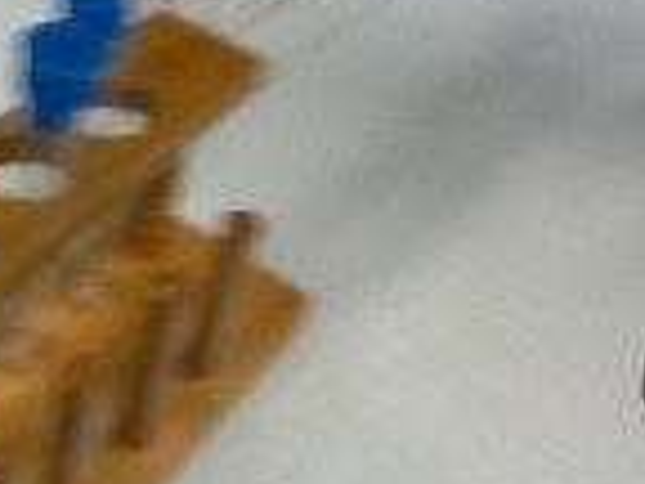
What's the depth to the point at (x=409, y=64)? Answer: Approximately 428 millimetres.
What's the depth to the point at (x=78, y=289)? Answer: Approximately 276 millimetres.
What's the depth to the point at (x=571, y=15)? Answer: Approximately 486 millimetres.
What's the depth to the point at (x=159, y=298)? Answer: Approximately 210 millimetres.
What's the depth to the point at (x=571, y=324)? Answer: Approximately 340 millimetres.
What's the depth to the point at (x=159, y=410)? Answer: Approximately 237 millimetres.
